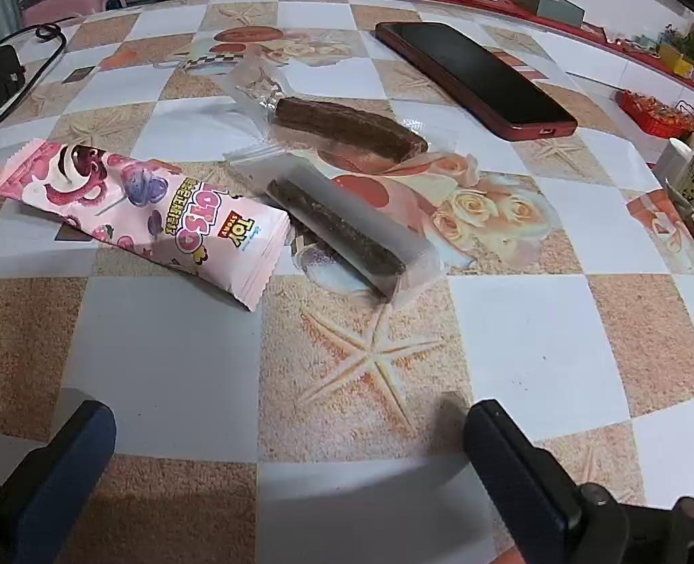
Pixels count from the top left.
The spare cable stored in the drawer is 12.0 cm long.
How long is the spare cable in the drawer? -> The spare cable is 12.0 cm long.
Are the camera and the point at 106,110 less than 10 centimetres apart? (Y/N) -> N
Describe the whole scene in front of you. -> A table with a checked tan and white covering, printed with starfish and roses, fills most of the view. On it are a pink packet, two dark brown bars in clear wrappers and a phone lying screen up. Two dark gripper fingers reach in from the bottom corners, and a red basket is visible off to the right.
need distance the brown bar at 349,128 to the checked table at 177,340
Use cm. -> 12.0
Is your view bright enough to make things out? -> Yes, it's well lit.
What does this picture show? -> It shows a pink packet, two clear-wrapped brown bars and a phone on a checked table, with gripper fingers in the foreground.
Can you tell if the brown bar at 349,128 is closer to the camera than the phone at 474,81? (Y/N) -> Y
